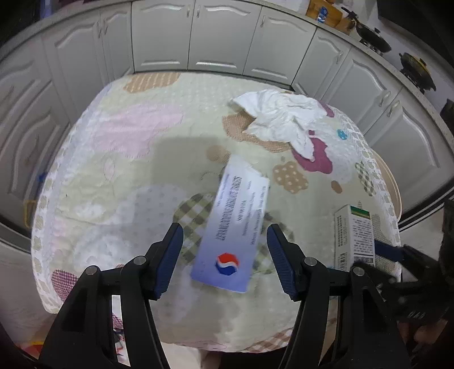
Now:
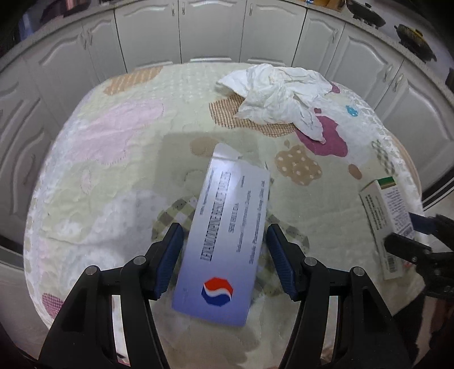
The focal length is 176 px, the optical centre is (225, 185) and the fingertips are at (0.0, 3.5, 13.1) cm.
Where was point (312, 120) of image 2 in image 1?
[305, 141]
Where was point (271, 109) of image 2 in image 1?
[273, 129]
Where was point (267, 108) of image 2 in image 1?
[271, 128]
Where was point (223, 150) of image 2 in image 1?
[234, 160]
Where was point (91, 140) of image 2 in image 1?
[114, 133]
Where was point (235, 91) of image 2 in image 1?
[246, 110]
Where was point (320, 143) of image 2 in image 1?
[309, 161]
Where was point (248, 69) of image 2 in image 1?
[258, 92]
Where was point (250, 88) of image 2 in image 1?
[259, 110]
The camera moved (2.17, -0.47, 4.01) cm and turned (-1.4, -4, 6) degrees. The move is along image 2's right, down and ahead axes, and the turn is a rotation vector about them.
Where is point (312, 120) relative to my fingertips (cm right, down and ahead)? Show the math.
In image 1: (305, 141)
Lens distortion: too large to triangulate
Depth ≈ 18.8 cm
Right of the camera ≈ 10.8 cm
Down from the camera ≈ -8.1 cm
Offset = (right, down, depth) - fingertips = (10.8, -8.1, 18.8) - (0.0, 3.5, 13.1) = (10.8, -11.6, 5.7) cm
Between the fingers? no
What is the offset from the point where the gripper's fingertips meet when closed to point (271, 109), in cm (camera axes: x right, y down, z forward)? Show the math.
In image 1: (273, 129)
Lens distortion: small
With the camera's turn undone = (273, 129) rotated by (1.4, 4, -6) degrees = (280, 117)
Shift in x = 280 - 271 = 9 px, too small to triangulate
Depth ≈ 17.5 cm
Right of the camera ≈ 5.0 cm
Down from the camera ≈ -8.4 cm
Offset = (right, down, depth) - fingertips = (5.0, -8.4, 17.5) - (0.0, 3.5, 13.1) = (5.0, -11.9, 4.4) cm
Between the fingers? no
